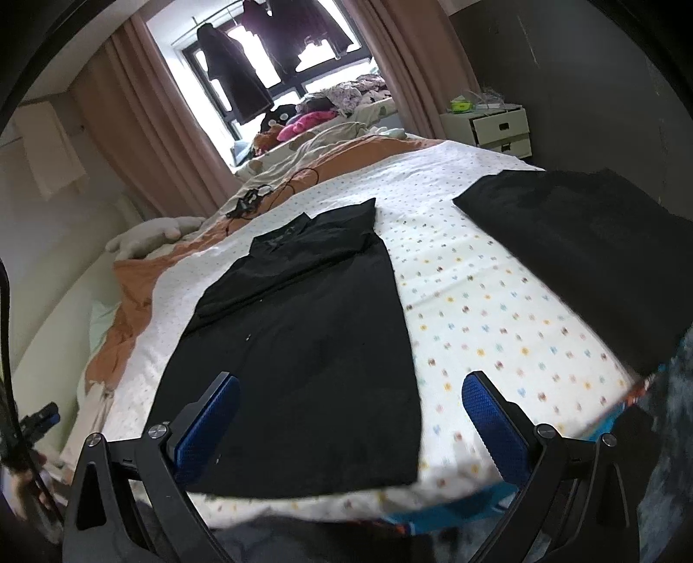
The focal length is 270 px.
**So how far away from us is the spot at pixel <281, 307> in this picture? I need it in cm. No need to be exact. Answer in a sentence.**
From the lens, the spot at pixel <281, 307> is about 43 centimetres away.

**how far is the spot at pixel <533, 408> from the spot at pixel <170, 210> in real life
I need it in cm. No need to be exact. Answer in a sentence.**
The spot at pixel <533, 408> lies at a distance from the spot at pixel <170, 210> of about 207 centimetres.

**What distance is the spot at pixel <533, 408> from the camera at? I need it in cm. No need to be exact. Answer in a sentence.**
The distance from the camera to the spot at pixel <533, 408> is 18 centimetres.

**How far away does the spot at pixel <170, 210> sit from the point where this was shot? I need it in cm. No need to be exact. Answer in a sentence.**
The spot at pixel <170, 210> is at a depth of 150 centimetres.

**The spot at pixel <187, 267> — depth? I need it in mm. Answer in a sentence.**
In camera coordinates, the spot at pixel <187, 267> has a depth of 886 millimetres.

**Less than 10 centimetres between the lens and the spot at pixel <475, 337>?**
no

